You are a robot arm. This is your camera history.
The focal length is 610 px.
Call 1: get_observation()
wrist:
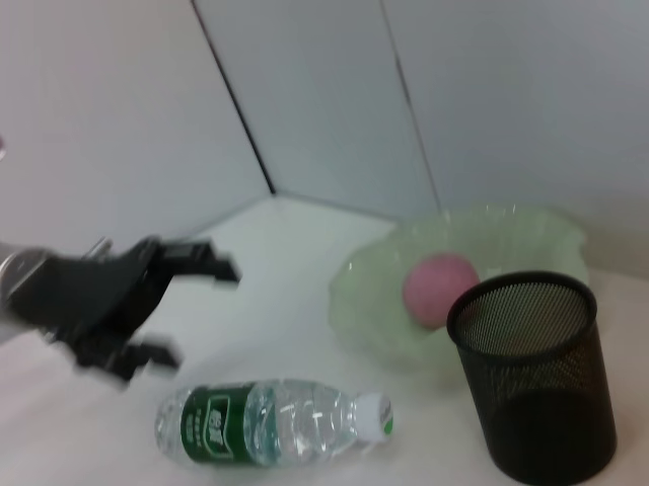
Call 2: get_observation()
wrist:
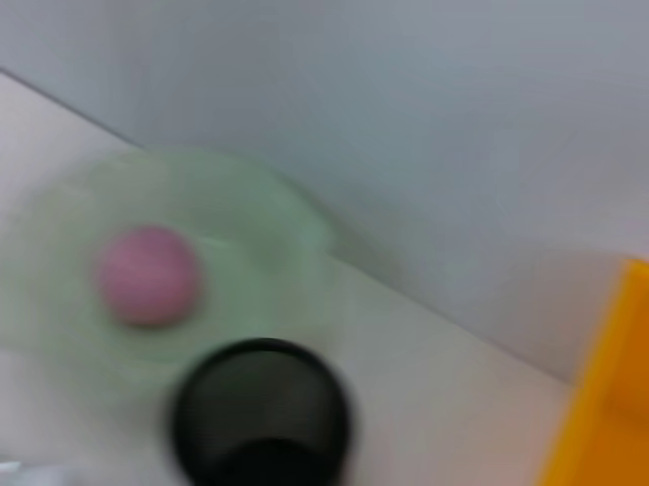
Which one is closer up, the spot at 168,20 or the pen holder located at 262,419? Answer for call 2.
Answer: pen holder located at 262,419
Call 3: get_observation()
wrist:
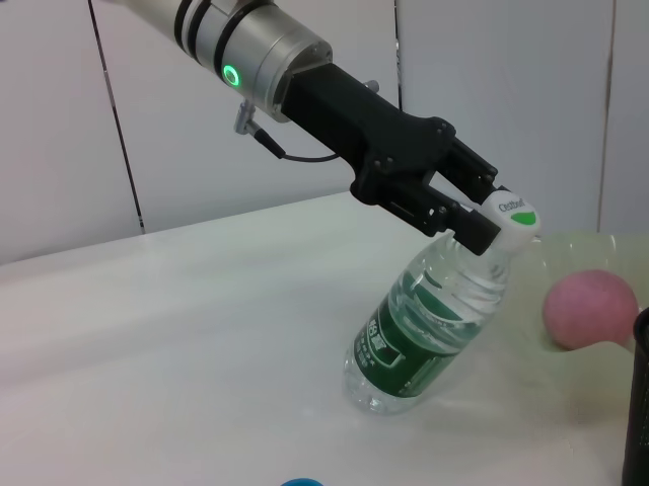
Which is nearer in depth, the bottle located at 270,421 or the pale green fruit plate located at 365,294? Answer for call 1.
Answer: bottle
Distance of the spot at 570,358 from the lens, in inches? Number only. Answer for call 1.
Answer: 12.8
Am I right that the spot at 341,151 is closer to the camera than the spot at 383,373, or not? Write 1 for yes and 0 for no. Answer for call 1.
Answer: 0
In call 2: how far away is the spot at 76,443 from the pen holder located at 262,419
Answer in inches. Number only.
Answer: 5.0
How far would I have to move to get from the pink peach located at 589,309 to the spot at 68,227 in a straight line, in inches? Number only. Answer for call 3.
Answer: 26.2
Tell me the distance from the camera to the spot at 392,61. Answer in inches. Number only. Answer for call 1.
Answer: 23.9
